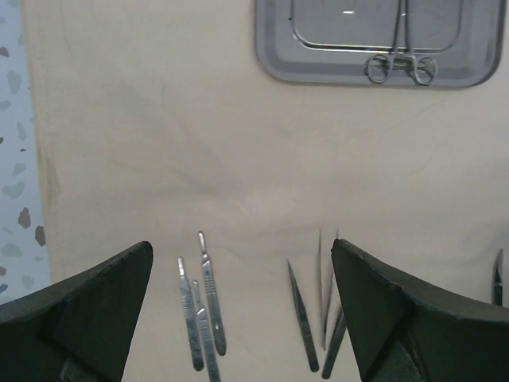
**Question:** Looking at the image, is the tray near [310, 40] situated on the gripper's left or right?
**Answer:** right

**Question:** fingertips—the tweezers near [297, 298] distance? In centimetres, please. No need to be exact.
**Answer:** 20

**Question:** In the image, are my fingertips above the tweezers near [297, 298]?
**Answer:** yes

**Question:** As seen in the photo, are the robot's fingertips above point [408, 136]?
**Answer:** no

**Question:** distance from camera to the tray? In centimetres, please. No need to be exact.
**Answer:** 30

